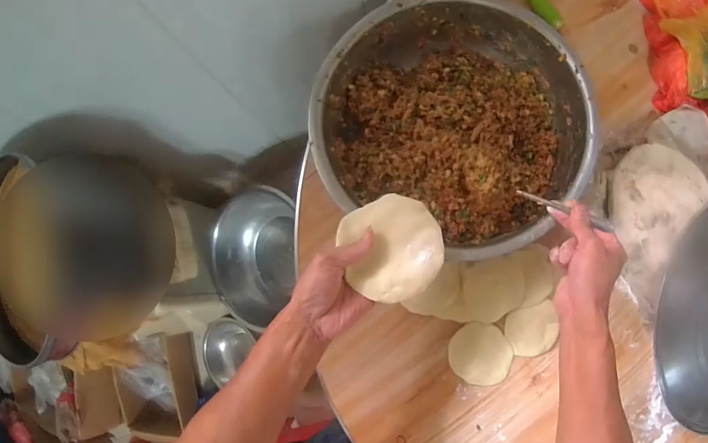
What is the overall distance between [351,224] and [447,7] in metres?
0.354

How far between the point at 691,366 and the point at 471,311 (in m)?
0.343

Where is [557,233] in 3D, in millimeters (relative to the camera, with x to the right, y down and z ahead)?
(299, 19, 554)

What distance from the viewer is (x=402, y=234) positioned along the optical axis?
0.443m

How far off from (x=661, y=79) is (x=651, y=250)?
1.028 ft

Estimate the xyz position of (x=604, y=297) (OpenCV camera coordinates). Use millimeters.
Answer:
(249, 79, 351)

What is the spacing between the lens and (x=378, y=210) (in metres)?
0.454

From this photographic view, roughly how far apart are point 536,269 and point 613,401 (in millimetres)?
242

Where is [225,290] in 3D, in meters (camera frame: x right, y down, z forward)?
(-0.347, 0.181, 1.049)

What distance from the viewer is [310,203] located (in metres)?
0.629

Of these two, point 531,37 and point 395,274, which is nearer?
point 395,274

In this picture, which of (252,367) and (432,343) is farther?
(432,343)

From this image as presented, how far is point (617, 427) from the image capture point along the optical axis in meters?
0.308

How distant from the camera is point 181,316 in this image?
1.279 metres

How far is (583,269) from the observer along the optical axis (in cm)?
36.5

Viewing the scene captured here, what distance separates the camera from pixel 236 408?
36.3 centimetres

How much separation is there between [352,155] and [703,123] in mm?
624

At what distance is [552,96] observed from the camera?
0.541 metres

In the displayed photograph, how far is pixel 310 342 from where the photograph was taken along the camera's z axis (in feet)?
1.327

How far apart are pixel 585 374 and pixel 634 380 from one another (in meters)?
0.274
